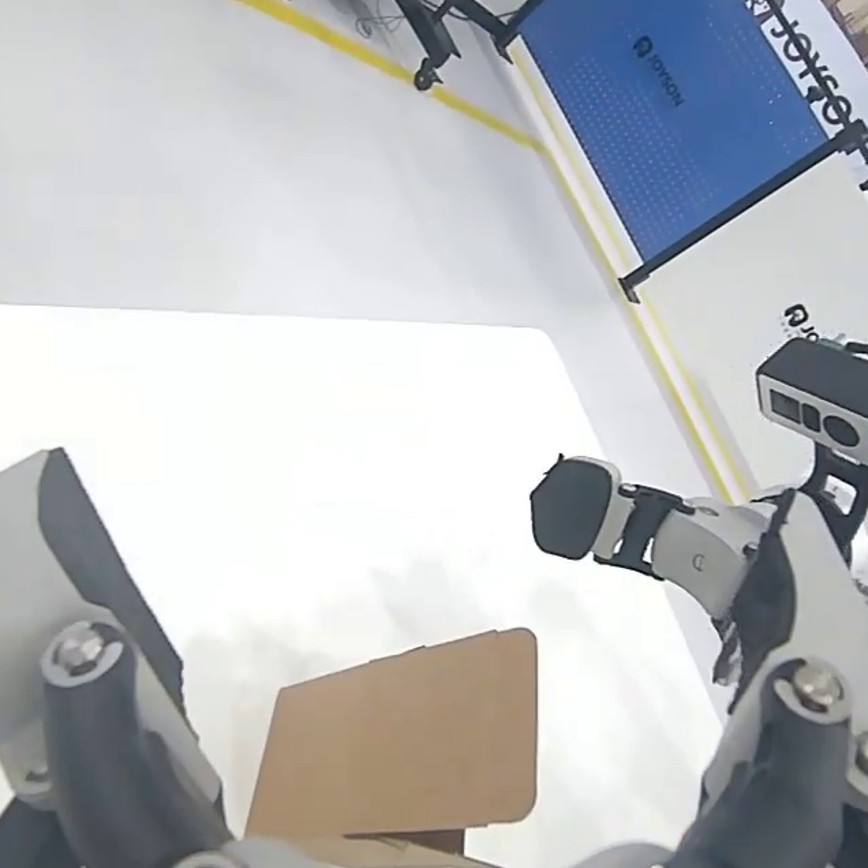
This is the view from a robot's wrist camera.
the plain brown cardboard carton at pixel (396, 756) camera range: 11.3 in.
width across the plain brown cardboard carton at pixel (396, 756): 3.6 in.
